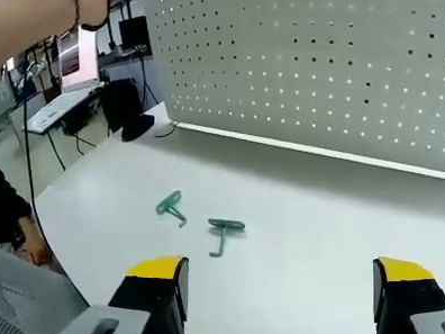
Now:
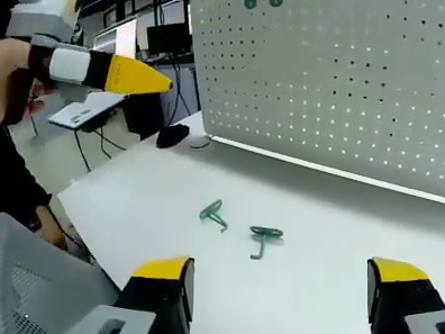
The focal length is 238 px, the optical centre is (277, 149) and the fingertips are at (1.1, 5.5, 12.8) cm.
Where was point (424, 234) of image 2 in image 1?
[411, 214]
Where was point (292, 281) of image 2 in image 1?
[256, 281]
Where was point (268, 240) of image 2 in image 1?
[229, 234]
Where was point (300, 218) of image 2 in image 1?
[266, 205]
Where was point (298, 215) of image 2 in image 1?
[262, 201]
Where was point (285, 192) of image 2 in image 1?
[250, 177]
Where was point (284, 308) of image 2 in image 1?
[248, 313]
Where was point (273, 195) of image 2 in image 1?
[237, 180]
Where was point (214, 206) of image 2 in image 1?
[172, 198]
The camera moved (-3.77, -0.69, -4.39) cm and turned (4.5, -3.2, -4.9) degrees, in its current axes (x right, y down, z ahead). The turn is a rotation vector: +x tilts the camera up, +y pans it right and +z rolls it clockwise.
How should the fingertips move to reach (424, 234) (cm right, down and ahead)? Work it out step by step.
Same point in image 1: (411, 214)
Lens distortion: too large to triangulate
Depth by eye ≈ 28.7 cm
Right of the camera ≈ 21.7 cm
Down from the camera ≈ 12.6 cm
From the fingertips = (right, down, depth) − fingertips = (21.7, 12.6, 28.7) − (1.1, 5.5, 12.8) = (20.6, 7.1, 15.9) cm
Would closing now pinch that exact spot? no
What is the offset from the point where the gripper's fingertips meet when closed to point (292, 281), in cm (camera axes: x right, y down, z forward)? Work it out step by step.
Same point in image 1: (256, 281)
Lens distortion: too large to triangulate
Depth by eye ≈ 24.7 cm
Right of the camera ≈ 1.8 cm
Down from the camera ≈ 15.5 cm
From the fingertips = (right, down, depth) − fingertips = (1.8, 15.5, 24.7) − (1.1, 5.5, 12.8) = (0.7, 10.0, 11.9) cm
Would closing now pinch that exact spot? no
